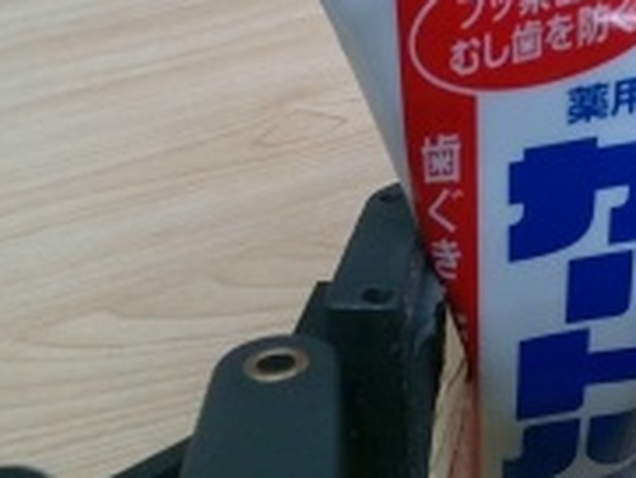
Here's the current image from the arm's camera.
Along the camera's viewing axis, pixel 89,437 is 21.1 cm out.
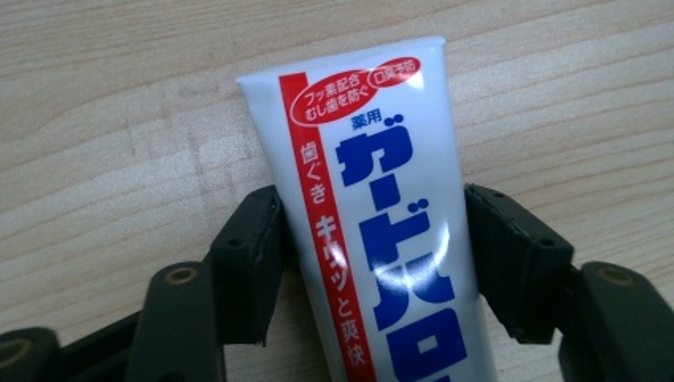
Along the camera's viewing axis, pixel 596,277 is 6.2 cm out.
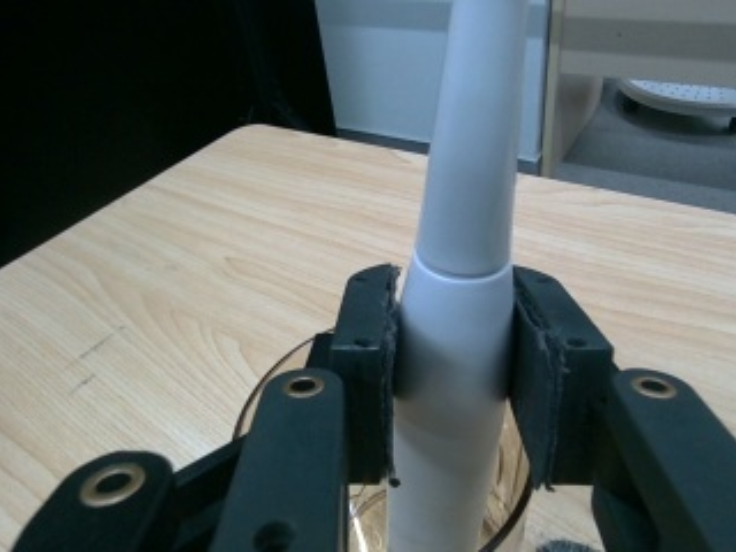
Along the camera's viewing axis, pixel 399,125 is 154.2 cm out.
